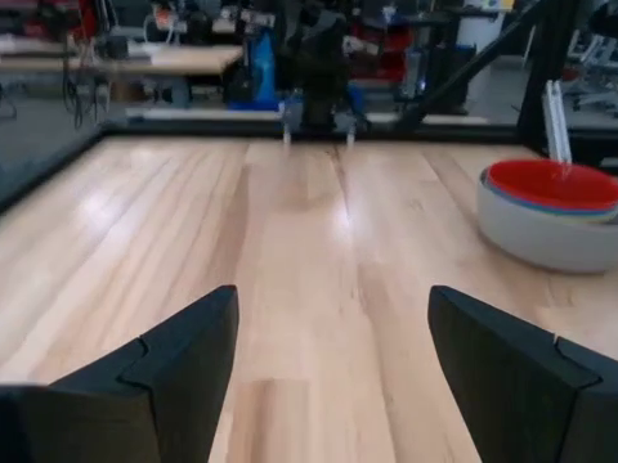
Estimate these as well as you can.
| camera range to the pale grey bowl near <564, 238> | 36.8 centimetres |
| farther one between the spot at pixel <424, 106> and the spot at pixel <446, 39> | The spot at pixel <446, 39> |
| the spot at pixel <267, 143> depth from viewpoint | 72.0 centimetres |
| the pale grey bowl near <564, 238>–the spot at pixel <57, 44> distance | 283.6 centimetres |
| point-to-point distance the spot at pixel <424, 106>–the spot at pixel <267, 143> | 28.5 centimetres |
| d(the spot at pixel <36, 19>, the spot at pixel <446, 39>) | 325.9 centimetres |
